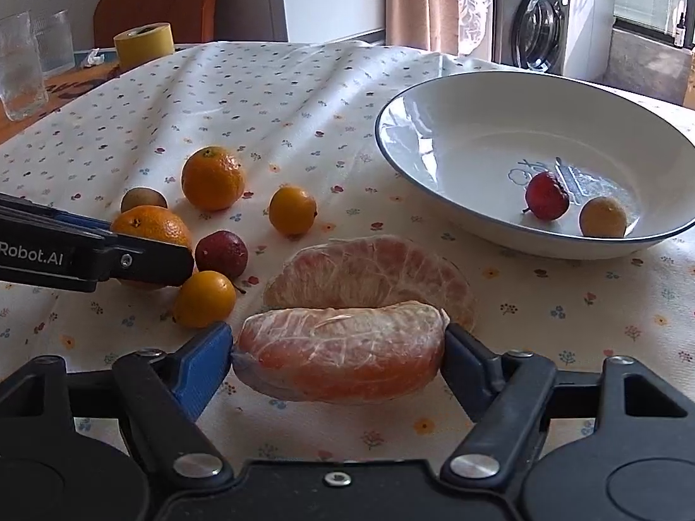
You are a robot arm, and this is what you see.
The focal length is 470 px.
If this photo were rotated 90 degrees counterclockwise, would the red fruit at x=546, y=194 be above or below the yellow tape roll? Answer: Above
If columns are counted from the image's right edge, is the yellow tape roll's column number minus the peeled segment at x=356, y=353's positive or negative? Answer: Positive
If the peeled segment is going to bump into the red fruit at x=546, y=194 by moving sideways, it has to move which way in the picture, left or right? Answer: Right
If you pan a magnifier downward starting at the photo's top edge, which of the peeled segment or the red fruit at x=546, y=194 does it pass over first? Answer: The red fruit
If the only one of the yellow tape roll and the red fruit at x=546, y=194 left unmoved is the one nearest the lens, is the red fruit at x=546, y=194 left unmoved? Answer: Yes
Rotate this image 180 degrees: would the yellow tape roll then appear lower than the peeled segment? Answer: Yes
